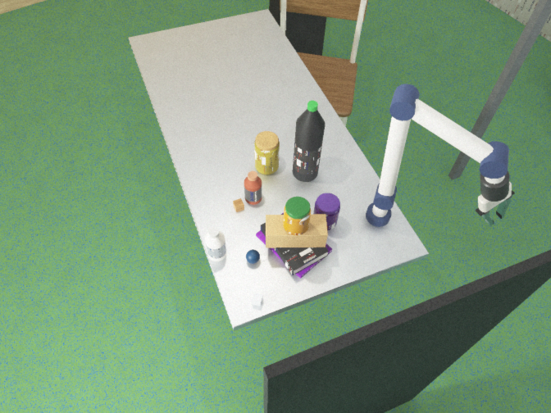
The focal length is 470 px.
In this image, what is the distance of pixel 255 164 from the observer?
1.581m

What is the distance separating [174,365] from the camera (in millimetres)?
2015

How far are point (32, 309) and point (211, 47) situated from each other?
4.651 ft

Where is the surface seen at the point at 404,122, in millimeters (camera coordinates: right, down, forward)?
(314, -204, 1128)

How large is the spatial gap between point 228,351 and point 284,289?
0.838 m

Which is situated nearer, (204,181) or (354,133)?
(204,181)

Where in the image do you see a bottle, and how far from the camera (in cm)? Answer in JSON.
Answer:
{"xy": [308, 143], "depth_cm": 141.8}

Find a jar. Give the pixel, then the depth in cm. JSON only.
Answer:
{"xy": [266, 152], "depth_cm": 149.1}

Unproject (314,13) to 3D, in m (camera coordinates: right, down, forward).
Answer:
(0.191, -0.948, 2.289)

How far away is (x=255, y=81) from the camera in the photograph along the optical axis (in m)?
1.854

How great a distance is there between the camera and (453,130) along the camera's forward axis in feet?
3.501

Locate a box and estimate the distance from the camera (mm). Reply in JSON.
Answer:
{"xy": [289, 240], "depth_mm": 1347}

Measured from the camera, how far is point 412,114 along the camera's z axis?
108.5 cm

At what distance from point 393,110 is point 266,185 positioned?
22.98 inches

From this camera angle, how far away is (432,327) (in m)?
0.913

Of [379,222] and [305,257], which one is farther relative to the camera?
[379,222]

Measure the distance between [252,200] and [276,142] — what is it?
202mm

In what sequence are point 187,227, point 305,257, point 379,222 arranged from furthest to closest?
1. point 187,227
2. point 379,222
3. point 305,257

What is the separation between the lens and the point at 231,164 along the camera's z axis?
1.612 meters

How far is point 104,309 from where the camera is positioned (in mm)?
2155
